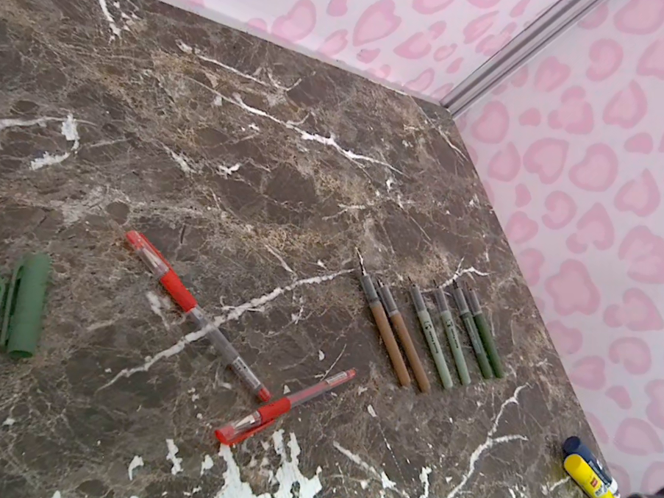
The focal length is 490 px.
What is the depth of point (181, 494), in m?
0.304
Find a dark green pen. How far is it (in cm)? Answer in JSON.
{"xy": [474, 303], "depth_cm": 65.5}
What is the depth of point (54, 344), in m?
0.289
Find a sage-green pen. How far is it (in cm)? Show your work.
Pixel: (420, 306)
Opposite edges: (413, 286), (449, 388)
Size in the image = sqrt((449 - 413)^2 + (388 - 286)^2) = 108 px
Real size ≈ 11.3 cm
Distance from the camera = focal length * real size / size in the image = 490 * 11.3 / 108 = 51.3 cm
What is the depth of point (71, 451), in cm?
27.3
